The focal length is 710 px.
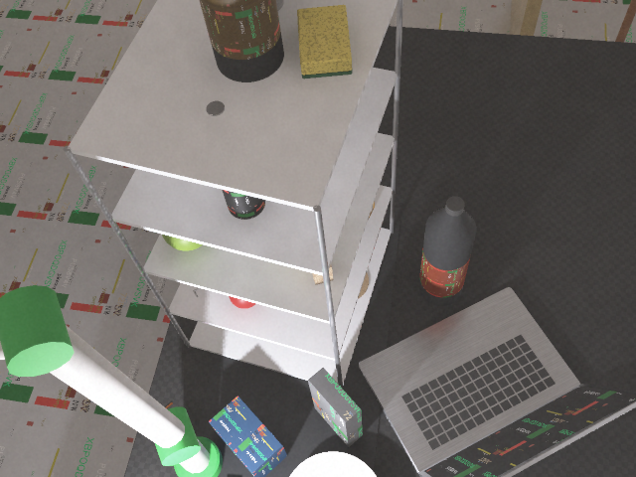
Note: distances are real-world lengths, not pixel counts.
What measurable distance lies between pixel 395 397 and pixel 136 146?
0.718m

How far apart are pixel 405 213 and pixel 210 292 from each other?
48.7 centimetres

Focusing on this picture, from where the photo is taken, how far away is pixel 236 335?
140.5 cm

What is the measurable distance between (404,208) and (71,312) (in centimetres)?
121.4

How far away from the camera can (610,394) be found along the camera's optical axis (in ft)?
3.855

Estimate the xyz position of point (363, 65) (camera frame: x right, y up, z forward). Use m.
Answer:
(0.057, 0.218, 0.887)

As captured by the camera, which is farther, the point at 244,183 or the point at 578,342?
the point at 578,342

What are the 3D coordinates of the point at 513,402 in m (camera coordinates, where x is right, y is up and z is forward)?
(0.358, -0.301, 1.294)

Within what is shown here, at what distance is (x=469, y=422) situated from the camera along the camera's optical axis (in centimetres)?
128.2

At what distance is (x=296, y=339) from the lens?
1.221 metres

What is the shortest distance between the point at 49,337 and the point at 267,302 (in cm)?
44.0

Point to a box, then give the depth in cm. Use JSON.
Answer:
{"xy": [248, 437], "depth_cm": 123.0}

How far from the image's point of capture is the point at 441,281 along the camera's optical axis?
1325mm

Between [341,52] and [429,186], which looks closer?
[341,52]

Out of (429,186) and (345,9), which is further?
(429,186)

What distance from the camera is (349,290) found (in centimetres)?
126.1

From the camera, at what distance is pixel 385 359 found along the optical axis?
1.355 m

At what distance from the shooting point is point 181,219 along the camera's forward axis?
3.219 feet
